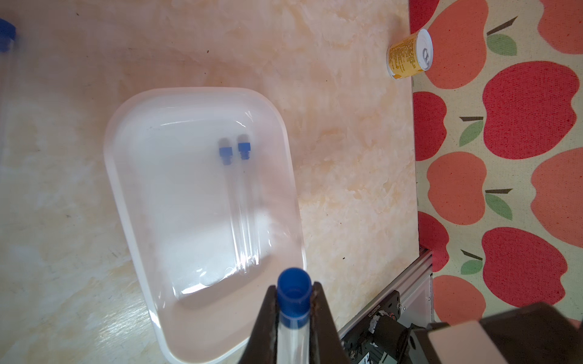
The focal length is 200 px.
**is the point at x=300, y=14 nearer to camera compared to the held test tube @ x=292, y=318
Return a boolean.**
False

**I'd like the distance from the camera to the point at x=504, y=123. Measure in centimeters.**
46.0 cm.

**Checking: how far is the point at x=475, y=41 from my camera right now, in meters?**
0.474 m.

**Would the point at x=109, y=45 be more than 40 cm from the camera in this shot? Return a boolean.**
False

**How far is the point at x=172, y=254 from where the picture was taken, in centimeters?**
23.1 cm.

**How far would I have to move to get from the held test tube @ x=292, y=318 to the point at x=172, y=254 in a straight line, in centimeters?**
20.2 cm.

